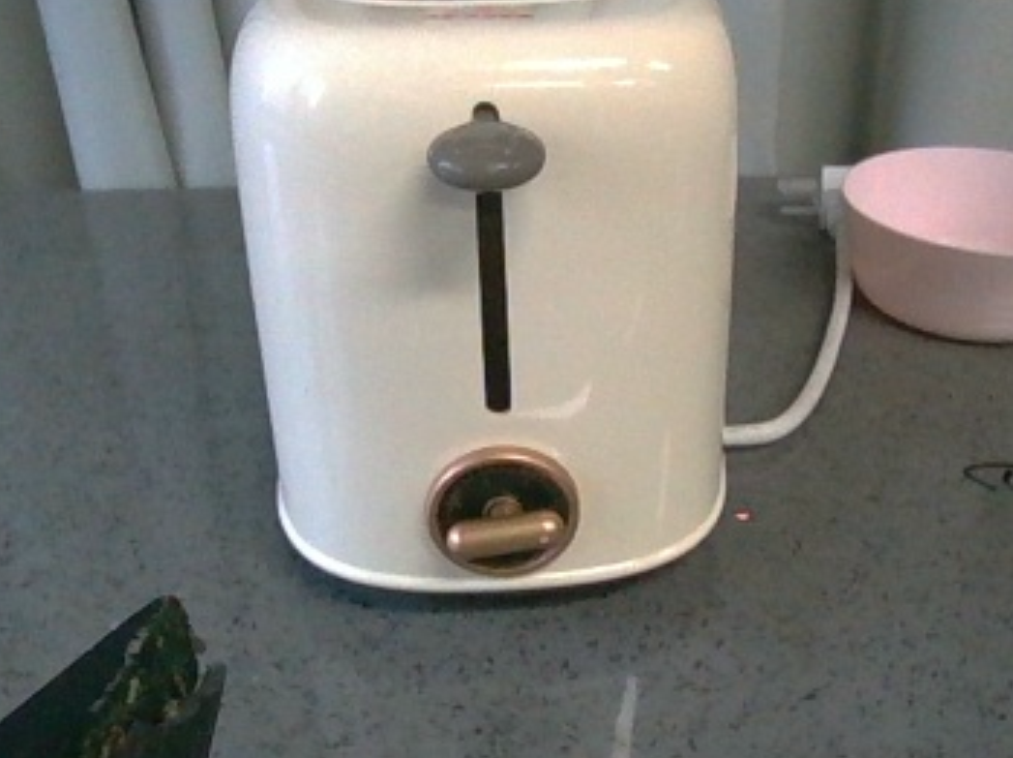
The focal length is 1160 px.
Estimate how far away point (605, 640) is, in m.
0.315
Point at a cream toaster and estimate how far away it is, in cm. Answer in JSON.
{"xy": [489, 169], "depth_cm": 22.5}
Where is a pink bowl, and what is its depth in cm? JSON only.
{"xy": [1005, 262], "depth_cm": 42.8}
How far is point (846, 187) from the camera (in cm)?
48.0
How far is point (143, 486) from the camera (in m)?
0.381
